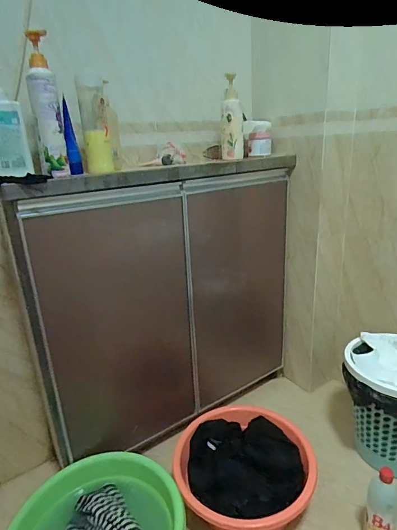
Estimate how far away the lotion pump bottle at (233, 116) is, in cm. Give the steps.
Edges: (232, 73), (232, 160)
True span ≈ 23.8 cm
Apparent span = 160 − 73 = 87 px
Focal length ≈ 350 px
Distance from the camera = focal length × true span / apparent span = 350 × 23.8 / 87 = 95.7 cm
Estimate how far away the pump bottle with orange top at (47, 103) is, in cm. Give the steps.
Edges: (32, 30), (58, 176)
True span ≈ 29.0 cm
Apparent span = √((58 − 32)² + (176 − 30)²) = 148 px
Distance from the camera = focal length × true span / apparent span = 350 × 29.0 / 148 = 68.6 cm
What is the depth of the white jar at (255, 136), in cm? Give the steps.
Edges: (257, 120), (257, 157)
True span ≈ 11.0 cm
Apparent span = 157 − 120 = 37 px
Distance from the camera = focal length × true span / apparent span = 350 × 11.0 / 37 = 104.1 cm
